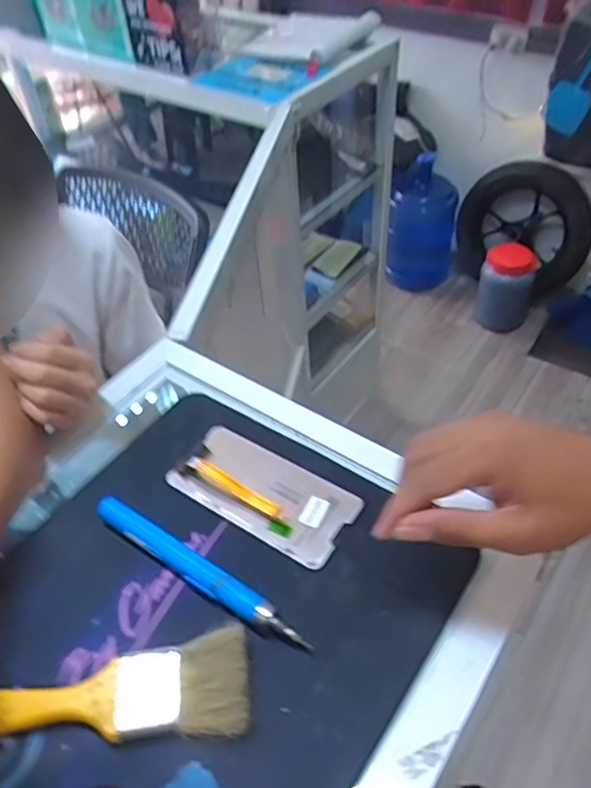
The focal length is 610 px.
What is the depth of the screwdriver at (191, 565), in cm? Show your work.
Edges: (98, 504), (312, 650)
Real size parallel to the image plane ≈ 18.7 cm
Apparent size = √((312 - 98)² + (650 - 504)²) = 259 px
Distance from the camera = focal length × real size / apparent size = 610 × 18.7 / 259 = 44.0 cm
